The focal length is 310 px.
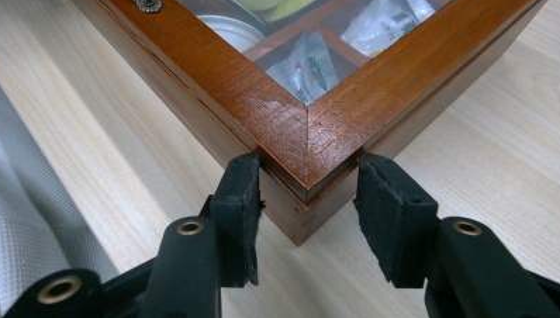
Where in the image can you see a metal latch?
(145, 0)

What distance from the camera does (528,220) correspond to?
0.15 metres

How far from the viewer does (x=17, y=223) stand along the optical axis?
0.667 feet

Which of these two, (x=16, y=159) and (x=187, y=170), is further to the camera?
(x=16, y=159)

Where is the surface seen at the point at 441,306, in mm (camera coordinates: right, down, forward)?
(35, 32, 65)

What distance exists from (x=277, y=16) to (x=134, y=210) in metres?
0.12

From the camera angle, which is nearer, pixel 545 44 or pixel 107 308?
pixel 107 308

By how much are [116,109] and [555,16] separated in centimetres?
31.6

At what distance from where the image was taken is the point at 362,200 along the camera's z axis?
0.09 metres

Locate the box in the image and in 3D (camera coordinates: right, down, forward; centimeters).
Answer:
[377, 86], at (3.0, -2.2, 9.2)

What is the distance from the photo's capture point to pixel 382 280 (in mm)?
134

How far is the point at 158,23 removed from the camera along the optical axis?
0.11 meters

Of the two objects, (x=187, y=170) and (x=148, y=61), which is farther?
(x=187, y=170)

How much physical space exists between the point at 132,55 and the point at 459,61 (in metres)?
0.16

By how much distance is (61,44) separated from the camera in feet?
0.69

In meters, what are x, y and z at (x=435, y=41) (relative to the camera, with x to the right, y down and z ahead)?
(0.052, -0.039, 0.100)

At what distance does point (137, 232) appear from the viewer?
14.5 centimetres

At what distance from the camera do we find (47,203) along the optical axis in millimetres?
233

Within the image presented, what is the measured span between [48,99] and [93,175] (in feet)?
0.22
